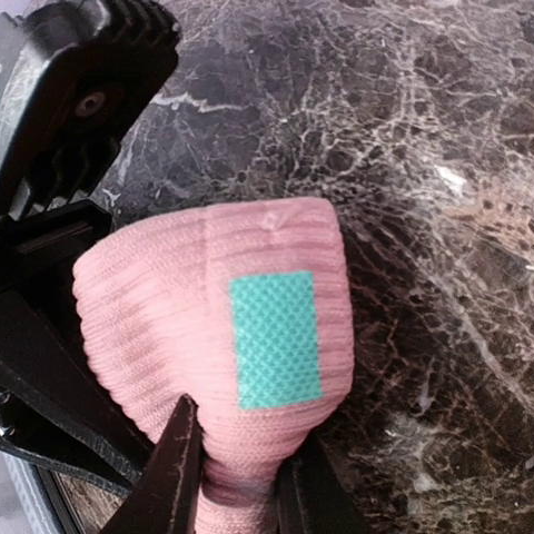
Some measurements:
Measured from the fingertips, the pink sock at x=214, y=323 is 0.026 metres away.
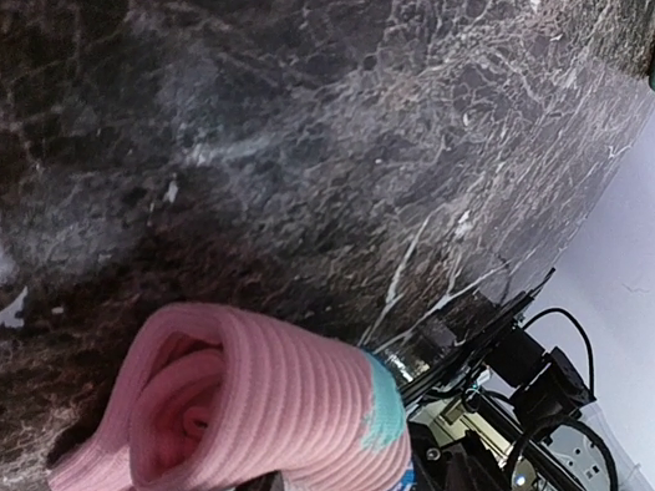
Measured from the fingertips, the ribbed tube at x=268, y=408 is 0.035 metres away.
